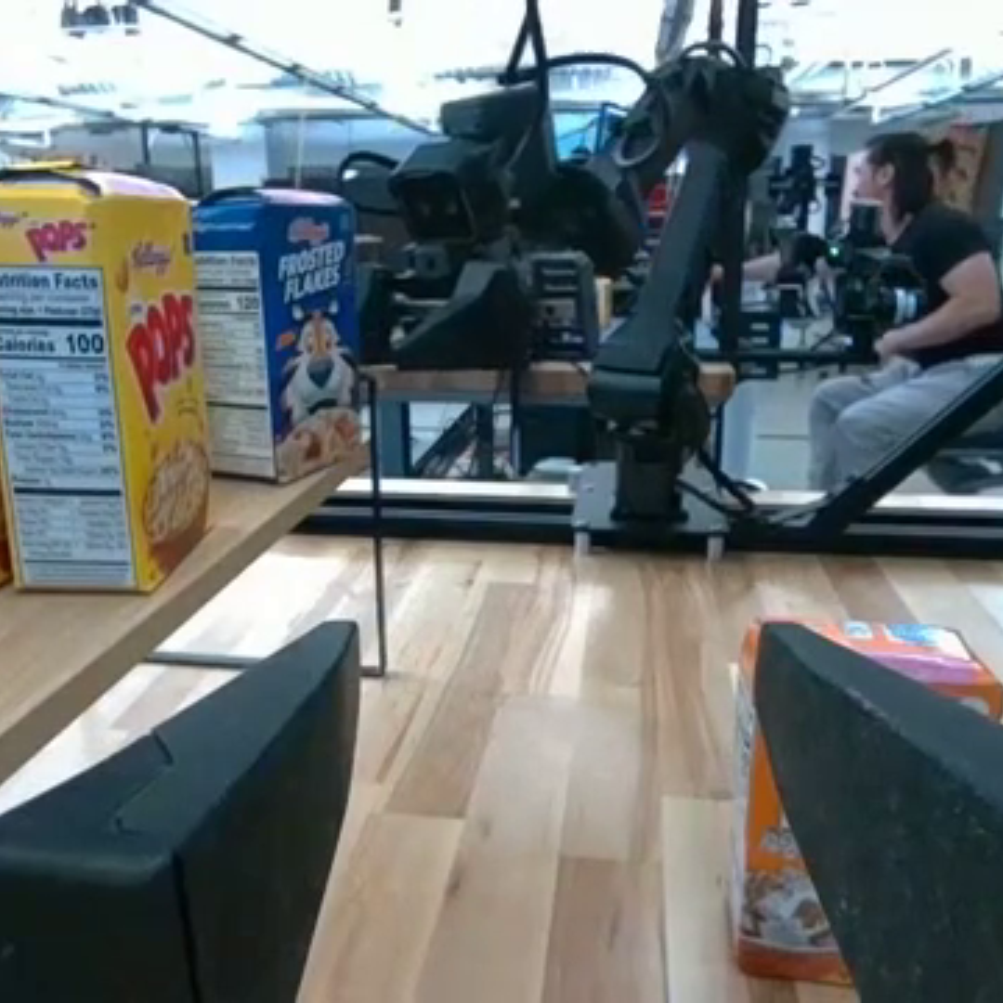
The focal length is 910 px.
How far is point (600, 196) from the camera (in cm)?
57.0
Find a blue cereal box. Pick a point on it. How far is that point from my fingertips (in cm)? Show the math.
Where the fingertips would meet: at (572, 667), depth ≈ 11.0 cm
Blue cereal box: at (274, 254), depth ≈ 38.3 cm
Forward = object depth - fingertip depth = 38.3 - 11.0 = 27.3 cm
Right of the fingertips ≈ -10.1 cm
Down from the fingertips ≈ -12.7 cm
Straight-line distance = √(forward² + right² + down²) = √(27.3² + (-10.1)² + (-12.7)²) = 31.8 cm
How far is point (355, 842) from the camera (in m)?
0.398
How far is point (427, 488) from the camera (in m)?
0.874
